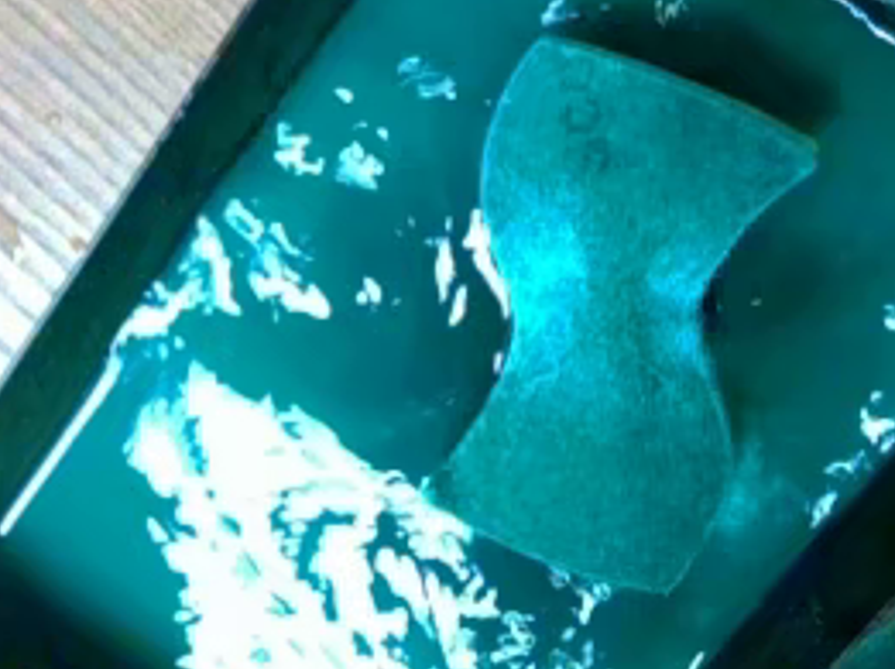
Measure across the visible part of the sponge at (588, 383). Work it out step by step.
Real size ≈ 12.1 cm
Edges: (541, 560), (671, 76)
Size in the image = sqrt((671 - 541)^2 + (560 - 76)^2) = 501 px
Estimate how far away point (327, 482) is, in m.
0.290
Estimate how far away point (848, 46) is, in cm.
26.1
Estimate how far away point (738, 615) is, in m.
0.295
